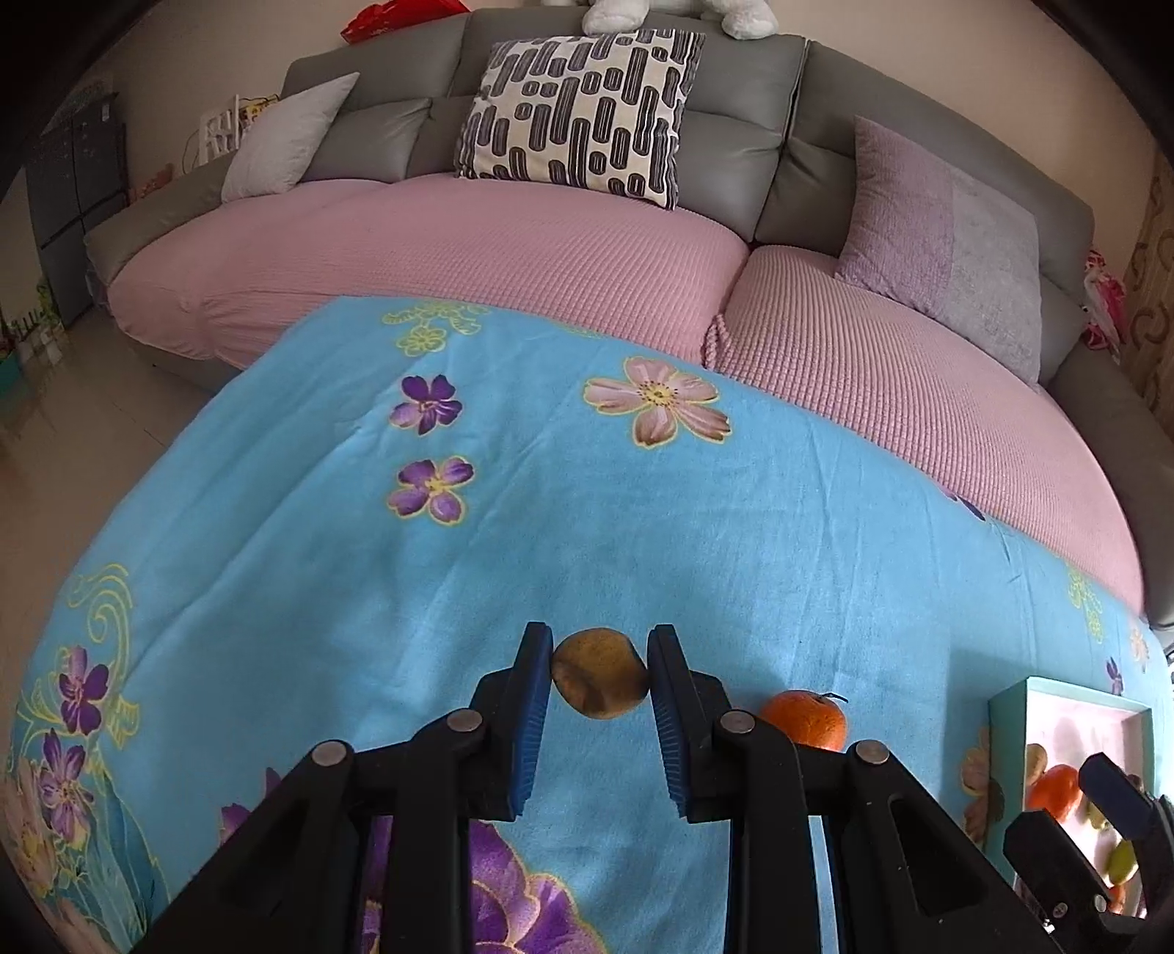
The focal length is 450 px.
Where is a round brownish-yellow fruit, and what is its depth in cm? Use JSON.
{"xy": [599, 673], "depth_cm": 10.9}
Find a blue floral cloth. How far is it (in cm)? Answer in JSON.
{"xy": [514, 528], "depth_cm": 19.8}
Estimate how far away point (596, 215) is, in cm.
48.8
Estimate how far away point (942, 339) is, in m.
0.43
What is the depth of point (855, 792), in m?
0.06
